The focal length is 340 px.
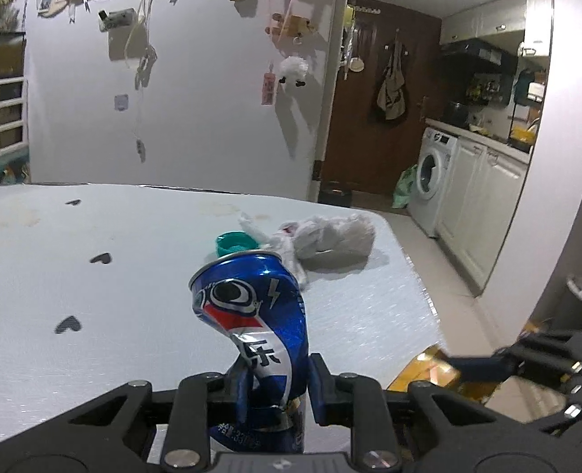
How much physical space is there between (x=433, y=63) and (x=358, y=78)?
76.7 cm

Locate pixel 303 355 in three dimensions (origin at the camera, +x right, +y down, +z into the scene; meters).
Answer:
(0.005, 0.050, 0.136)

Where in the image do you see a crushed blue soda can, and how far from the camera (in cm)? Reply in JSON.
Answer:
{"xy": [256, 320], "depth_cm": 13.7}

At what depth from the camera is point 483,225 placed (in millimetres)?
1762

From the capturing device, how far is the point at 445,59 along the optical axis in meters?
2.563

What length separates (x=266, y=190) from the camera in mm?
1109

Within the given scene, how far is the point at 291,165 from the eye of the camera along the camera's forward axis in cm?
107.3

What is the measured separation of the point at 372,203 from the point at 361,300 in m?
2.813

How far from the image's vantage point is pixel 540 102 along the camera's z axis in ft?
4.153

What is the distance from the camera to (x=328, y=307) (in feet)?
1.024

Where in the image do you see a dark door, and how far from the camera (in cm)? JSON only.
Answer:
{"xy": [372, 103], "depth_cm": 286.4}

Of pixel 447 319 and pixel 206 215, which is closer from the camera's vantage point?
pixel 206 215

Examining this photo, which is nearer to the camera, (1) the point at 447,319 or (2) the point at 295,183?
(2) the point at 295,183

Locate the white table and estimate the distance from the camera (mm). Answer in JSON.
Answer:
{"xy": [58, 279], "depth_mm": 294}

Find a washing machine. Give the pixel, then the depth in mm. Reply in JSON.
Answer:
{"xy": [432, 180], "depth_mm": 2465}

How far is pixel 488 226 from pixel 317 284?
1.763m

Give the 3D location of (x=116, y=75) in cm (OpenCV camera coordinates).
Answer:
(-57.5, -57.0, 93.6)

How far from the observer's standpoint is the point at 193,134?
1.031m

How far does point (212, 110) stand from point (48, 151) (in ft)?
2.292

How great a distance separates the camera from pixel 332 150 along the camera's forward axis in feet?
9.984

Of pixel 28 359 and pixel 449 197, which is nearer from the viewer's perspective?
pixel 28 359
